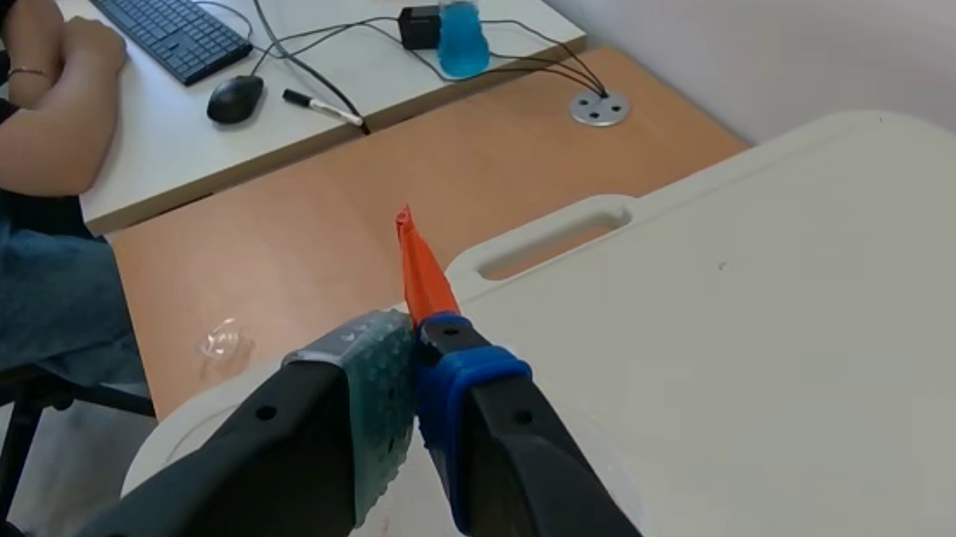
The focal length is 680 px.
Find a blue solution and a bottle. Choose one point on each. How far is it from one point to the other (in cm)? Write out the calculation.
Blue solution: at (464, 50), depth ≈ 89.3 cm
Bottle: at (457, 2), depth ≈ 86.4 cm
Gap across the image ≈ 5.2 cm
Depth gap = 89.3 - 86.4 = 2.9 cm
Total distance = sqrt(gap across the image^2 + depth gap^2) = sqrt(5.2^2 + 2.9^2) = 6.0 cm
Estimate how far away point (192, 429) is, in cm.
34.3
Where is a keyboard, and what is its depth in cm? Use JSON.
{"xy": [147, 7], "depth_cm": 109.0}
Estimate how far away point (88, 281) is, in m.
0.983
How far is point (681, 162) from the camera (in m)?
0.776
